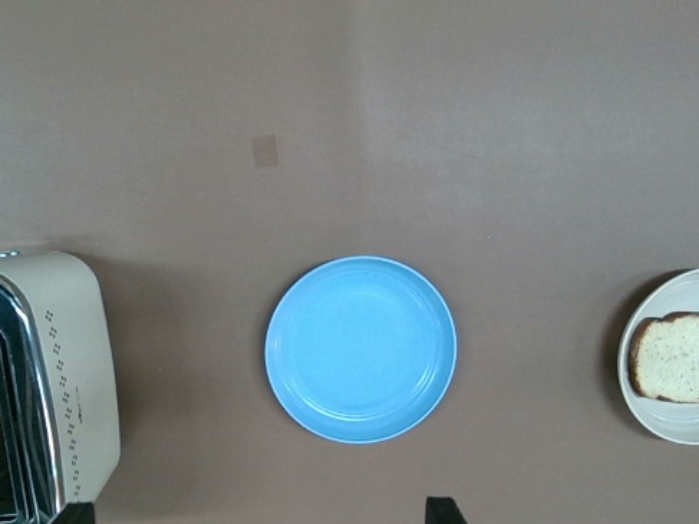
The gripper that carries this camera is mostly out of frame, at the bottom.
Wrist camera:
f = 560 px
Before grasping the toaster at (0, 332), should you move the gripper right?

no

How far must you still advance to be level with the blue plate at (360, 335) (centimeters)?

42.2

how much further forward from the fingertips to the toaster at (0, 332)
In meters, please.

0.229

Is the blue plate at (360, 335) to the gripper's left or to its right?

right

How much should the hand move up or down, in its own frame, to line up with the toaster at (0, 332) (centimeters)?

2.1 up

